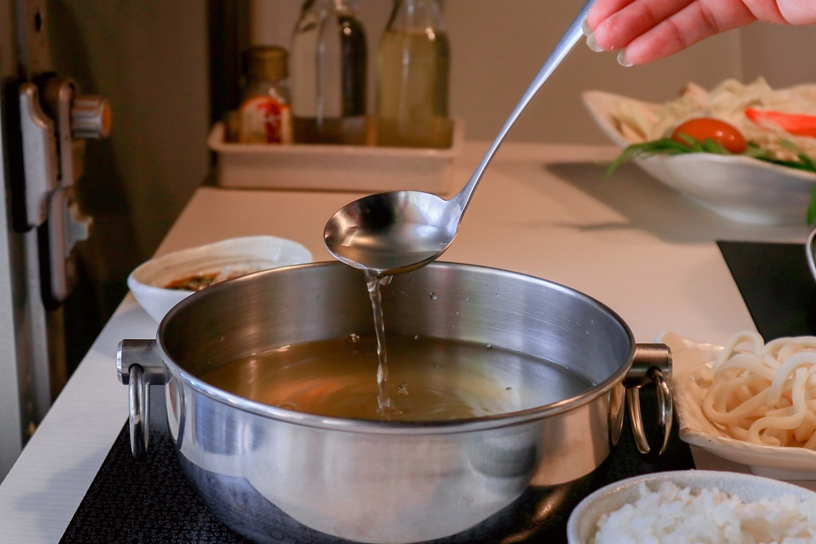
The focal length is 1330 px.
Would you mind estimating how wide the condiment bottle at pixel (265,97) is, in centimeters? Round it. ~4cm
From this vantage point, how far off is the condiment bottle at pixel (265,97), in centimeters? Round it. ~113cm
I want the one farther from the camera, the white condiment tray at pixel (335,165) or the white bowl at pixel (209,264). the white condiment tray
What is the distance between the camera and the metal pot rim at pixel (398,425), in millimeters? ~592mm
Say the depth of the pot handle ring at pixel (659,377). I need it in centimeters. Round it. ~66cm
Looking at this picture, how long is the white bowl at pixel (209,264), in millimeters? ~121mm
